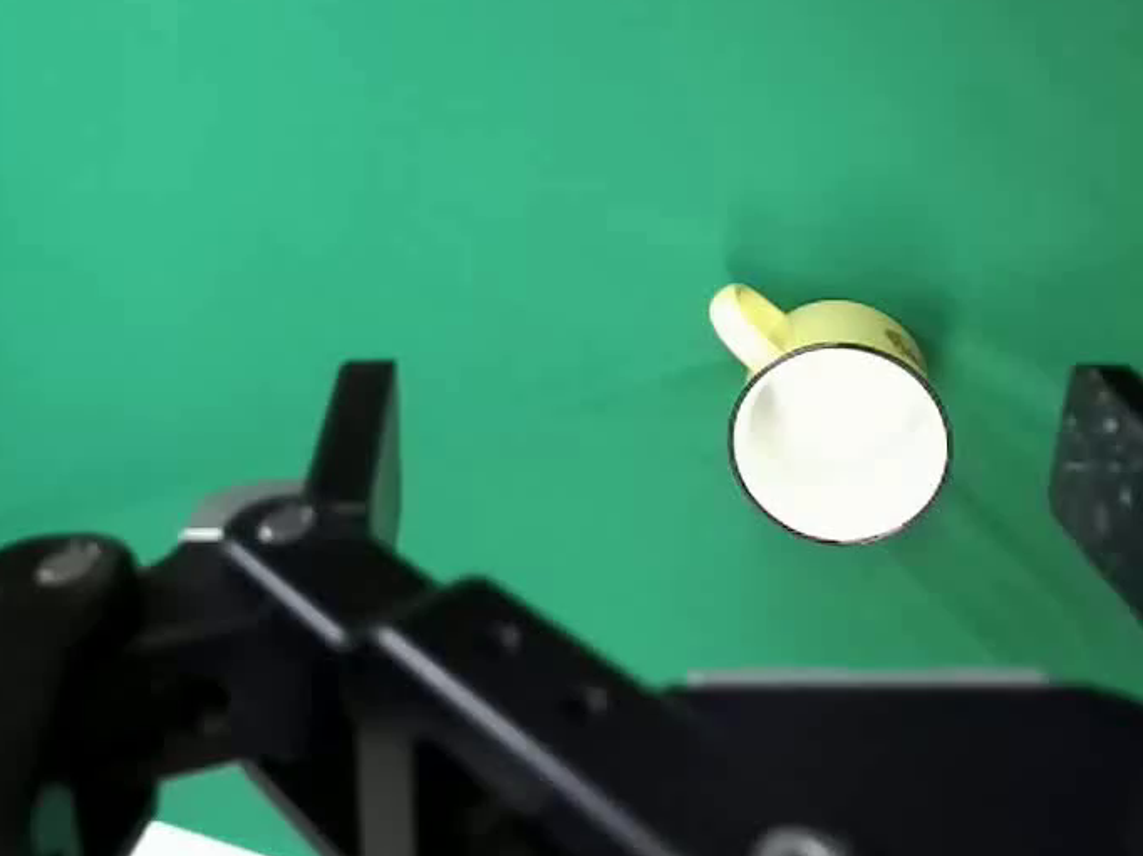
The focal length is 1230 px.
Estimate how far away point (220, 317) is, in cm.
69.3
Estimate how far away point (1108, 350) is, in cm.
57.5
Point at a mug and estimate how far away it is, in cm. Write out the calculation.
Position in the image: (838, 419)
Edges: (819, 301), (854, 543)
Size in pixels = √((854 - 819)² + (543 - 301)²) = 245 px
Actual size ≈ 11.0 cm
Distance = focal length × actual size / size in pixels = 1230 × 11.0 / 245 = 55.2 cm
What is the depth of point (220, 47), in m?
0.646
